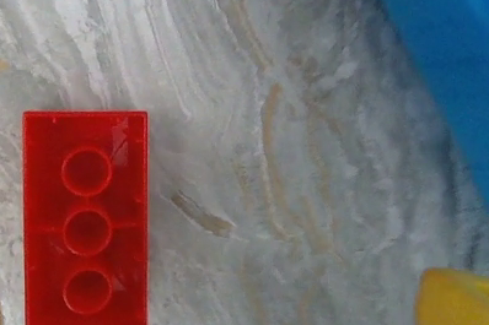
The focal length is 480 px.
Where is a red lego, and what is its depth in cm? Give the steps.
Pixel: (85, 157)
Opposite edges: (25, 234), (146, 234)
Span in pixels = 146 - 25 = 121 px
True span ≈ 3.2 cm
Depth = focal length · true span / span in pixels = 480 · 3.2 / 121 = 12.7 cm
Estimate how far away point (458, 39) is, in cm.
12.5
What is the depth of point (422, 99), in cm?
17.8
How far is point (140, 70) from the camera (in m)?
0.15
